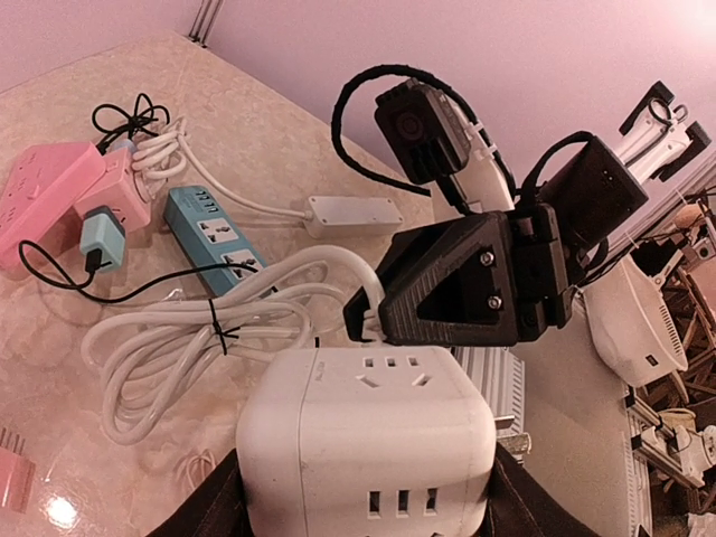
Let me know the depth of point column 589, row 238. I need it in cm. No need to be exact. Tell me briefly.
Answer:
It's roughly 23cm from the lens.
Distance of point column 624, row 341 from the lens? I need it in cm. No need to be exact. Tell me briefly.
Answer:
Around 71cm.
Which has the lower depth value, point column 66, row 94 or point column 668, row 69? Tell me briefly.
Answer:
Point column 66, row 94.
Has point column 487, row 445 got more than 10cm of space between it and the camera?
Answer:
No
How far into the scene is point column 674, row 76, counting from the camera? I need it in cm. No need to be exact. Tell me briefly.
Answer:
It's roughly 51cm from the lens.
